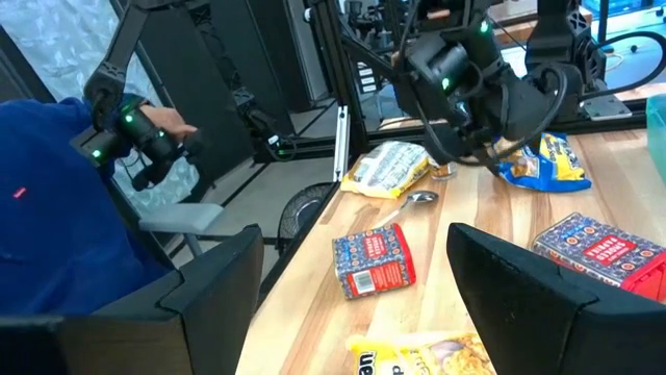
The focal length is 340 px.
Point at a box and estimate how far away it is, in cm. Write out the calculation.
Position in the image: (370, 253)
Endpoints: (336, 270), (410, 252)
Size in the image = √((410 - 336)² + (270 - 252)²) = 76 px
Actual size ≈ 7.9 cm
Distance = focal length · actual size / size in the image = 340 · 7.9 / 76 = 35.3 cm
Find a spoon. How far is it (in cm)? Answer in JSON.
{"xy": [421, 197], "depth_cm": 49.3}
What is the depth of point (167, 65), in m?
2.729
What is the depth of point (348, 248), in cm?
38.4
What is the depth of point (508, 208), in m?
0.433
